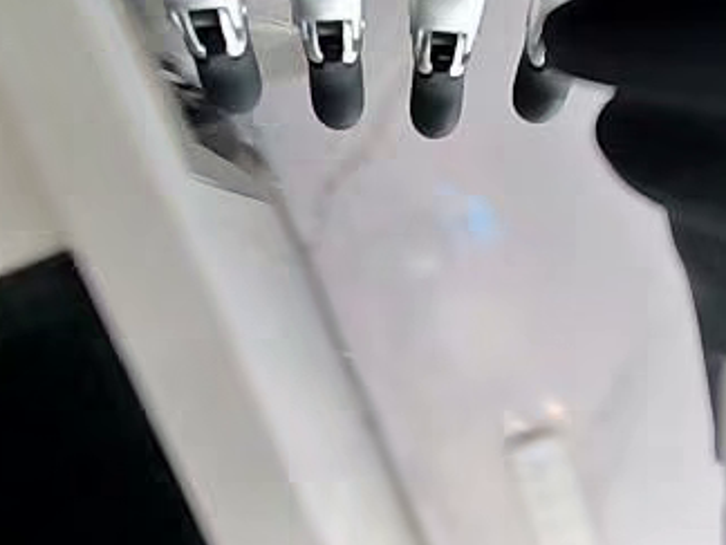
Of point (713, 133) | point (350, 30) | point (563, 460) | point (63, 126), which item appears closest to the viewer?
point (713, 133)

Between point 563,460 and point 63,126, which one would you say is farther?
point 563,460

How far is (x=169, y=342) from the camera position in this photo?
26.7 centimetres

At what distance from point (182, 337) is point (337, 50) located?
0.139m

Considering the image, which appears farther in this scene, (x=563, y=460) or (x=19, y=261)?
(x=563, y=460)

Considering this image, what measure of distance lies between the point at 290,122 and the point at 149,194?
56.0 cm

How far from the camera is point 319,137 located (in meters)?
0.806

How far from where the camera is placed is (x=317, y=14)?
0.504 ft

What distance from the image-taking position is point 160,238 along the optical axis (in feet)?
0.871

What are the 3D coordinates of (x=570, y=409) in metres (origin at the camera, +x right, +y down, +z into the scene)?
(0.254, 0.168, 0.826)

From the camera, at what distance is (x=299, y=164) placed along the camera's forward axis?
809 millimetres

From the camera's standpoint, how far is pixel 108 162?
262mm

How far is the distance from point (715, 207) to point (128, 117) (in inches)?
9.58

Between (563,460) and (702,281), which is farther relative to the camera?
(563,460)

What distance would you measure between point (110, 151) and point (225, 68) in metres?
0.129

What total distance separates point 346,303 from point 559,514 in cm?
36.0

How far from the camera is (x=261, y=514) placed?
272 millimetres

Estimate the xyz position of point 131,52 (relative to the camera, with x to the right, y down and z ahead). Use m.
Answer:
(-0.096, -0.092, 0.305)

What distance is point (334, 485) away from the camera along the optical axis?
1.491 feet

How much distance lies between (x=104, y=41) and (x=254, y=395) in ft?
0.460

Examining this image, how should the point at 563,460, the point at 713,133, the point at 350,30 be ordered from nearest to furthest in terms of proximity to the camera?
the point at 713,133
the point at 350,30
the point at 563,460

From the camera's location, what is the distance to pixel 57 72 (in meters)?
0.259

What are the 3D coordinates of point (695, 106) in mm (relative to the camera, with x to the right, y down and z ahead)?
(25, -13, 50)
